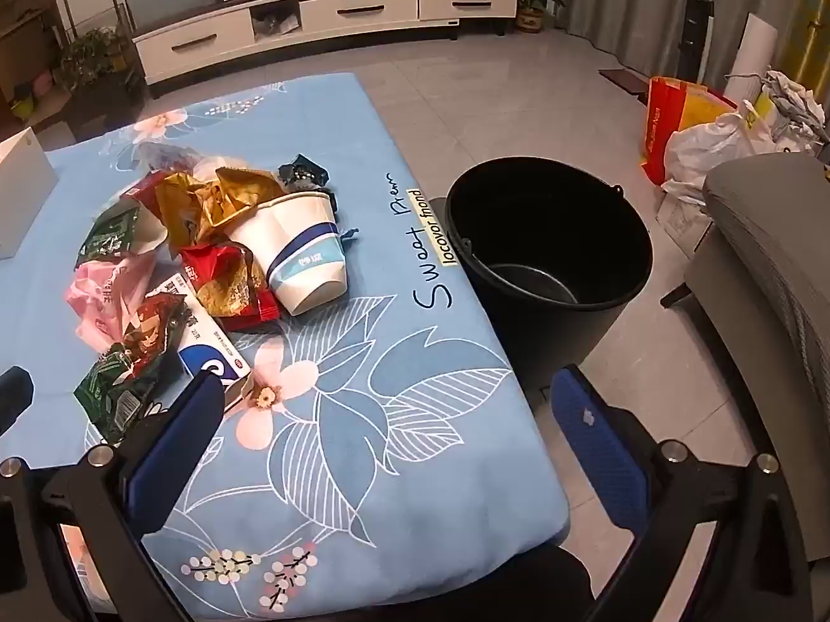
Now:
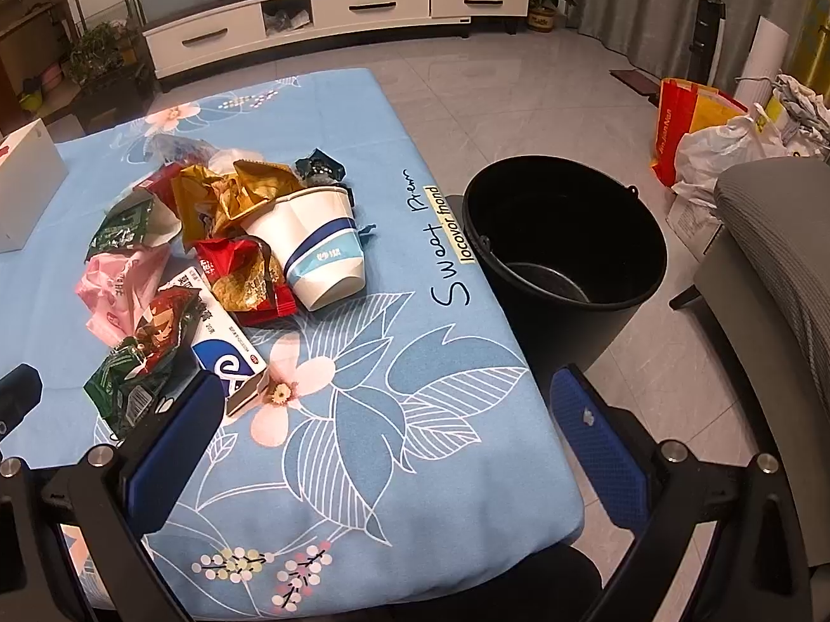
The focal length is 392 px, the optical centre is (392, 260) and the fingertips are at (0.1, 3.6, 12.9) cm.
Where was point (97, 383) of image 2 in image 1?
[86, 389]
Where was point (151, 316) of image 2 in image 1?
[138, 322]
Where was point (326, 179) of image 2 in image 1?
[308, 184]
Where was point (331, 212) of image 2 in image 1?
[312, 217]
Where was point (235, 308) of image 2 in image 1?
[220, 313]
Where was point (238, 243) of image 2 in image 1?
[221, 250]
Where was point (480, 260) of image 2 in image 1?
[462, 263]
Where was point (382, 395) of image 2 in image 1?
[364, 398]
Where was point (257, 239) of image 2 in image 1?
[240, 245]
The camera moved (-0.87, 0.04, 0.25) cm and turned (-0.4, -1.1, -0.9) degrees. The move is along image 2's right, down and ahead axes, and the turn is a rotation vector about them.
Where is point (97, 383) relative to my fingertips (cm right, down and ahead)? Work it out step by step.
Match in image 1: (86, 389)
Lens distortion: too large to triangulate
Depth by eye ≈ 20.7 cm
Right of the camera ≈ -20.8 cm
Down from the camera ≈ 8.7 cm
Offset = (right, down, depth) - fingertips = (-20.8, 8.7, 20.7) - (0.1, 3.6, 12.9) = (-20.9, 5.1, 7.8) cm
Would the fingertips close on that exact spot? no
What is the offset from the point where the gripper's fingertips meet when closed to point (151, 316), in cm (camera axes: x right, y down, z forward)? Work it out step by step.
Match in image 1: (138, 322)
Lens distortion: too large to triangulate
Depth by eye ≈ 27.6 cm
Right of the camera ≈ -19.9 cm
Down from the camera ≈ 4.6 cm
Offset = (right, down, depth) - fingertips = (-19.9, 4.6, 27.6) - (0.1, 3.6, 12.9) = (-20.0, 1.0, 14.7) cm
Would the fingertips close on that exact spot? no
